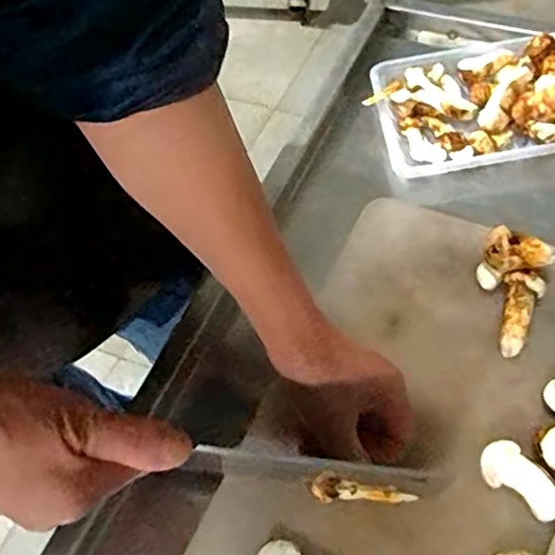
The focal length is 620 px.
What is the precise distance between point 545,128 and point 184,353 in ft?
1.156

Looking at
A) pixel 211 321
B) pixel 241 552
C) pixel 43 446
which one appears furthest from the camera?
pixel 211 321

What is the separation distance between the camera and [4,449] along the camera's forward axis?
0.300 meters

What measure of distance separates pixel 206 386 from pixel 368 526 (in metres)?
0.164

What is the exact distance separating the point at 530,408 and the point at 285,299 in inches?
7.69

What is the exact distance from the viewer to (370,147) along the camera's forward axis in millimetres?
591

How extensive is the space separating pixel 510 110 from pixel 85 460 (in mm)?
445

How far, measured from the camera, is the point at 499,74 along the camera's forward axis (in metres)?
0.563

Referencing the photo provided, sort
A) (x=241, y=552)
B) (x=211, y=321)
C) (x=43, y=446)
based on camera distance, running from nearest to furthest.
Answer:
(x=43, y=446) < (x=241, y=552) < (x=211, y=321)

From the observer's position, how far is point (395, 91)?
564 mm

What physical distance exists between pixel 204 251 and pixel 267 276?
40 mm

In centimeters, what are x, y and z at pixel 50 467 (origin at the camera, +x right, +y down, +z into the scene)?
(-10.2, 8.6, 30.5)

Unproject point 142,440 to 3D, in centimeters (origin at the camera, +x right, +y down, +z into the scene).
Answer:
(-6.3, 7.8, 31.6)

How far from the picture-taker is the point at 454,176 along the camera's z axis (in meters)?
0.548

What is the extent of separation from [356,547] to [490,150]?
346 millimetres

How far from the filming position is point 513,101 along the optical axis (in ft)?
1.752

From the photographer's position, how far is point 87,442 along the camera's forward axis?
1.020 feet

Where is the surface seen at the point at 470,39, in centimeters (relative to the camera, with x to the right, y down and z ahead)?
(20.4, -25.2, 62.4)

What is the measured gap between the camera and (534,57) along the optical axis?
52.2 centimetres

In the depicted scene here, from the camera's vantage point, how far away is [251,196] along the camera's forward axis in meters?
0.359

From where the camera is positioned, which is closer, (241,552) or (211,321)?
(241,552)

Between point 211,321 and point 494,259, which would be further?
point 211,321
